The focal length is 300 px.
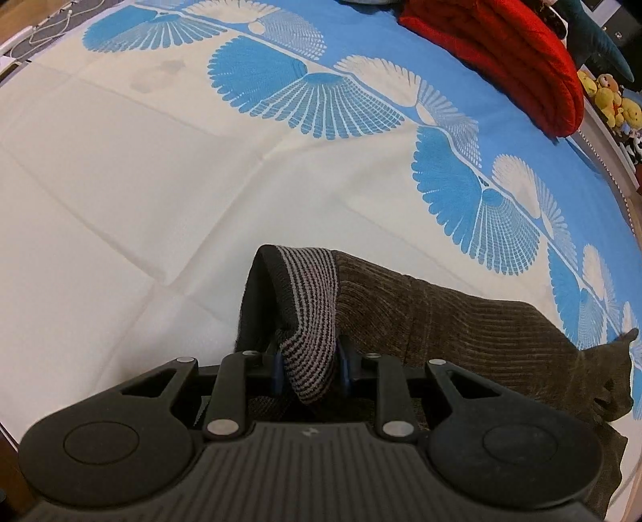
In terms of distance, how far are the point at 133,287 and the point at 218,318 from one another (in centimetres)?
7.0

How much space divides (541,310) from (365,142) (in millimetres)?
334

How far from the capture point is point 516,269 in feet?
1.091

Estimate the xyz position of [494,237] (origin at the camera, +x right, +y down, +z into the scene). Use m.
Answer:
(0.238, -0.042, 0.336)

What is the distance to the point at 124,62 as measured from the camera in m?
0.259

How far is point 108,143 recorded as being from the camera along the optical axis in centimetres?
22.3

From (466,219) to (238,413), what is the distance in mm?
346

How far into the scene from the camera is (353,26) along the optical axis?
17.35 inches

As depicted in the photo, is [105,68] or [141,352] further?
[105,68]

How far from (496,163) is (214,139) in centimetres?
43.0

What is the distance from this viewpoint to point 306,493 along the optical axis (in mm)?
42

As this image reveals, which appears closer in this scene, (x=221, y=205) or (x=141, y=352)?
(x=141, y=352)

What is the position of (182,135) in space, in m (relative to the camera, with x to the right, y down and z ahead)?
(-0.126, -0.130, 0.249)

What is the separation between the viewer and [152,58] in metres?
0.273

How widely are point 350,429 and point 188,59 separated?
16.36 inches

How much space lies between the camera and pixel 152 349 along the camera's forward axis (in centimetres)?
18.4

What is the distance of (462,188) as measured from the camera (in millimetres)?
345

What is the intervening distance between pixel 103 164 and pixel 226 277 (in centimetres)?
16.7

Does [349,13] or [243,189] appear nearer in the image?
[243,189]

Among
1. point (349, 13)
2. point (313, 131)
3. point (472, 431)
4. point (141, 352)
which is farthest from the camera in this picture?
point (349, 13)

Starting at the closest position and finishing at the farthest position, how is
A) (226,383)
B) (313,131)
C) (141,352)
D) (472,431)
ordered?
1. (472,431)
2. (226,383)
3. (141,352)
4. (313,131)

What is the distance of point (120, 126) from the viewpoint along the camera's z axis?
0.763 feet

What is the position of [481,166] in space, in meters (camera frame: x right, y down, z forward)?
(0.259, -0.157, 0.384)
